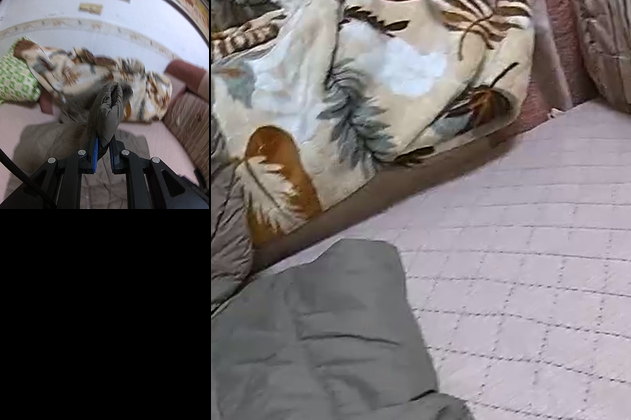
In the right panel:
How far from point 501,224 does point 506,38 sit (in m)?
0.212

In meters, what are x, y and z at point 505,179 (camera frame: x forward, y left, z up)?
(0.503, -0.087, 0.033)

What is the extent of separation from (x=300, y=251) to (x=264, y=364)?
24.9cm

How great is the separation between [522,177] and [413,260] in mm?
149

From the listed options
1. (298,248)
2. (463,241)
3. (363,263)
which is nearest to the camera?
(363,263)

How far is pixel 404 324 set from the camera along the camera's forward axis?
296 millimetres

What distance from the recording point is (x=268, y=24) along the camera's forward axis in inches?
23.56

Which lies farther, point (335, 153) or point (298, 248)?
point (298, 248)

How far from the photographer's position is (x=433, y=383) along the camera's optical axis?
26.6 centimetres

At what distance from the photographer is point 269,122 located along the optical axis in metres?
0.492

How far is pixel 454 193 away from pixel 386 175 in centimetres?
7.3

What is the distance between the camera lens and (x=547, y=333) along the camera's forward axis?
31.1 cm

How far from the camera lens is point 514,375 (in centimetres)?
29.1

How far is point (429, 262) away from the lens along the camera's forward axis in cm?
42.5

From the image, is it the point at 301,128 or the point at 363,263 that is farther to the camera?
the point at 301,128

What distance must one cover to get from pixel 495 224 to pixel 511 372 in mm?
172

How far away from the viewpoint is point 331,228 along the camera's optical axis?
526 millimetres

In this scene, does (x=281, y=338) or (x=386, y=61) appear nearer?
(x=281, y=338)

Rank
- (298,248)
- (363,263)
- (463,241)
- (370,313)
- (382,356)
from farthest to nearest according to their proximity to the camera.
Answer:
1. (298,248)
2. (463,241)
3. (363,263)
4. (370,313)
5. (382,356)

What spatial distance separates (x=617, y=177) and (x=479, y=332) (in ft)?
0.714

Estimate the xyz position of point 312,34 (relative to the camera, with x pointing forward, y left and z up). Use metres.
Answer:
(0.515, 0.109, 0.199)

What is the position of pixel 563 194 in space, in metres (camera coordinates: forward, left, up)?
(0.445, -0.133, 0.018)

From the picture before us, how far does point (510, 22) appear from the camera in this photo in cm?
51.0
